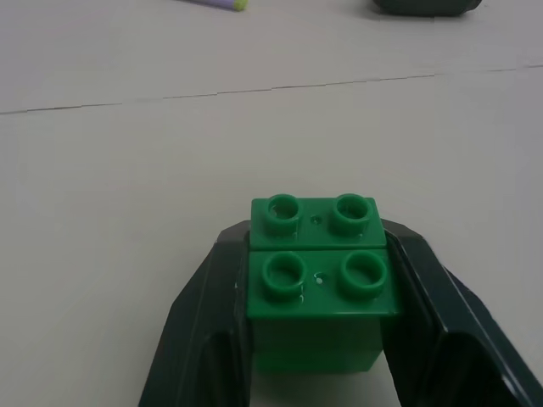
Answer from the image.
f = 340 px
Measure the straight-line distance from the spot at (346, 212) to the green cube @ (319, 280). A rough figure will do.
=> roughly 2 centimetres
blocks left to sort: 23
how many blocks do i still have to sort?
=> 23 blocks
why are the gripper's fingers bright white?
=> they aren't white, they're black or very dark.
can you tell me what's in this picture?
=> a dark two-fingered gripper is holding a green toy block with round studs above a pale surface that has a thin dark line across it, with parts of two other objects at the top edge.
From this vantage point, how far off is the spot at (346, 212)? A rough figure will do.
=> roughly 8 centimetres
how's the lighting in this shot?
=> a bit dim but usable
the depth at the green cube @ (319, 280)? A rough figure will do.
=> roughly 7 centimetres
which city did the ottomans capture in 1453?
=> constantinople
